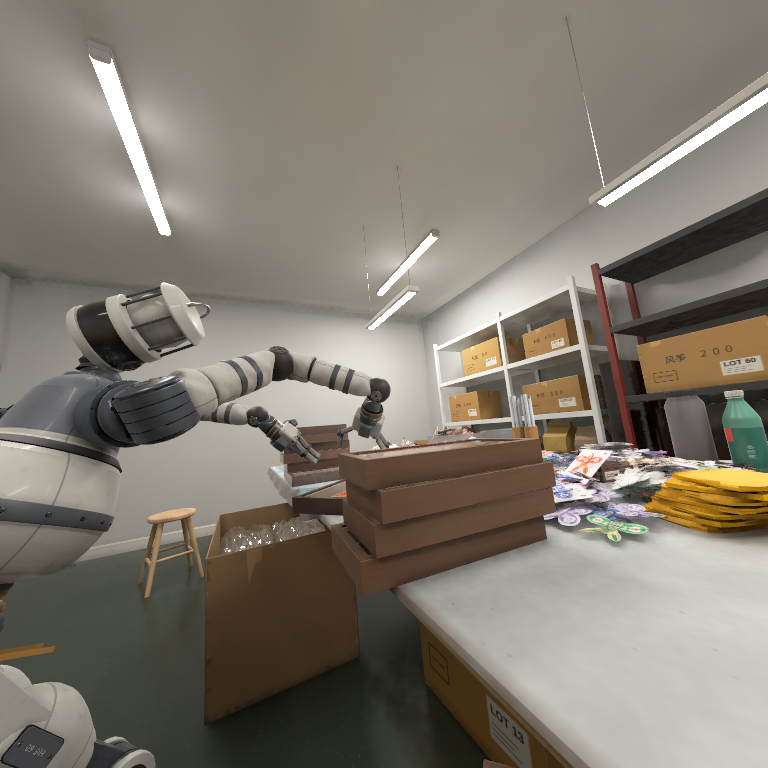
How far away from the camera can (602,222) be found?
7.692 ft

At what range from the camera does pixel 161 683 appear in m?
1.176

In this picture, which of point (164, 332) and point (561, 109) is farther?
point (561, 109)

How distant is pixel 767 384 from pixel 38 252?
4.831 m

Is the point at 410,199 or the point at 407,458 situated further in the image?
the point at 410,199

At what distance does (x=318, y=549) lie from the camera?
4.030 ft

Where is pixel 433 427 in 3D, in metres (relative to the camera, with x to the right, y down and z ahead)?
(0.748, 0.657, 4.441)

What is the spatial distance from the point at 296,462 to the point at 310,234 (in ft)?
6.465

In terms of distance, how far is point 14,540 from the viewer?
1.231ft

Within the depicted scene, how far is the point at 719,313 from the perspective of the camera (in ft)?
5.447

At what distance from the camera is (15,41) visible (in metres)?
1.190

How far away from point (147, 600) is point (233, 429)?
170.7 centimetres

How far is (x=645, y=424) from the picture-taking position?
6.420 ft

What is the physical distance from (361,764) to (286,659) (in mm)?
418

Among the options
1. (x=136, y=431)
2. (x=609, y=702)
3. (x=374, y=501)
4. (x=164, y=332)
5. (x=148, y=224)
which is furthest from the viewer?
(x=148, y=224)

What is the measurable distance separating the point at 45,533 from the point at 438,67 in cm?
210.6

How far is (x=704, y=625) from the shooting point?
27.8 centimetres

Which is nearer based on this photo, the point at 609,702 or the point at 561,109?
the point at 609,702

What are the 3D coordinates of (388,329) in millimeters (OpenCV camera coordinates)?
(68, -818, 4409)

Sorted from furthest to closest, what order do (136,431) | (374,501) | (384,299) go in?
(384,299), (136,431), (374,501)

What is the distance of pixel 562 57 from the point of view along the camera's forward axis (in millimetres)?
1401

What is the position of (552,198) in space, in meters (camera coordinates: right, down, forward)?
(1.325, -1.458, 2.310)

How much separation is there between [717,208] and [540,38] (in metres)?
1.477
